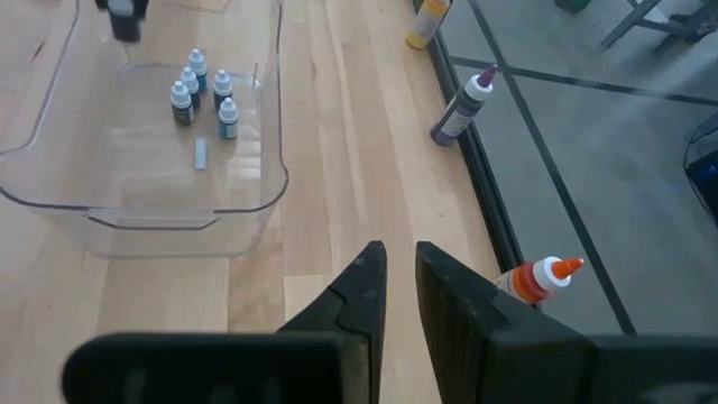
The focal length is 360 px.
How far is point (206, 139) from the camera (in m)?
0.38
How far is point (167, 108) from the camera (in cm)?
38.1
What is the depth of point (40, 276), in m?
0.28
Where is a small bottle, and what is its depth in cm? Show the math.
Location: (183, 111)
Opposite edges: (178, 81), (185, 126)
Size in pixels = √((185 − 178)² + (126 − 81)²) = 46 px
True size ≈ 4.7 cm
Distance from the camera = focal length × true size / size in pixels = 360 × 4.7 / 46 = 36.8 cm
